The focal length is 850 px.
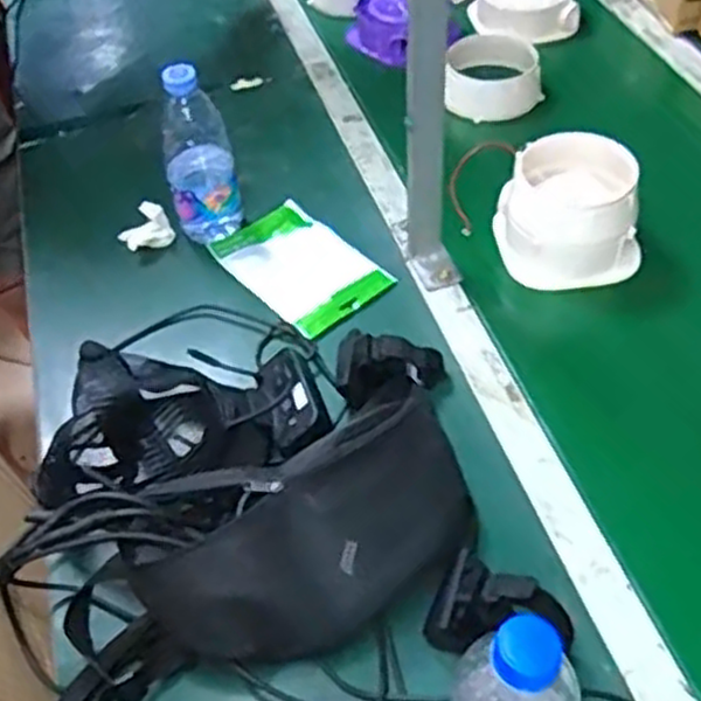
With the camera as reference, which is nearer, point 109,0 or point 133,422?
point 133,422

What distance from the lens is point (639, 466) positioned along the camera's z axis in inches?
32.95

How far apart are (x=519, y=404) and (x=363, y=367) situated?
0.14 metres

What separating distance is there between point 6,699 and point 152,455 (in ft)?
0.75

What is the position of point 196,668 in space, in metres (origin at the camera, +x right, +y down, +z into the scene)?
(-0.112, 0.231, 0.617)

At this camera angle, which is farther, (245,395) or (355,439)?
(245,395)

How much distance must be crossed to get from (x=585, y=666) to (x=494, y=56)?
72.6cm

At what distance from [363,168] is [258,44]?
1.069 feet

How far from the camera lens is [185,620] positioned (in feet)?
1.89

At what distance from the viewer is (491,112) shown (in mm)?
1028

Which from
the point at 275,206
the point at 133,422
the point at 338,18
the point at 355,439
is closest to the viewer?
the point at 355,439

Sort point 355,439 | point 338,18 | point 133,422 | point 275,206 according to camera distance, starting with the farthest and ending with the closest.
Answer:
point 338,18
point 275,206
point 133,422
point 355,439

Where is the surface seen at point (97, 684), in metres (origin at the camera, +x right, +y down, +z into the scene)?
(-0.183, 0.241, 0.611)

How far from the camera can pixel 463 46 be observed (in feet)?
3.44

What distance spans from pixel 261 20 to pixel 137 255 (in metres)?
0.48

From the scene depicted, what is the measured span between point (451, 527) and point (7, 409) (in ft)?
4.12

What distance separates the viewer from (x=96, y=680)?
61.2 centimetres

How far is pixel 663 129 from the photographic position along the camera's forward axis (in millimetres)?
1192

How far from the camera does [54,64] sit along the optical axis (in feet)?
3.87

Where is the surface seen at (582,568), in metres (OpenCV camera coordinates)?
(0.176, 0.165, 0.657)

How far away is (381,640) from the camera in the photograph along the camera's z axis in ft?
2.04

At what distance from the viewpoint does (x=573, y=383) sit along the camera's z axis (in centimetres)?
90.3

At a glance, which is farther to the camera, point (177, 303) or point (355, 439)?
point (177, 303)
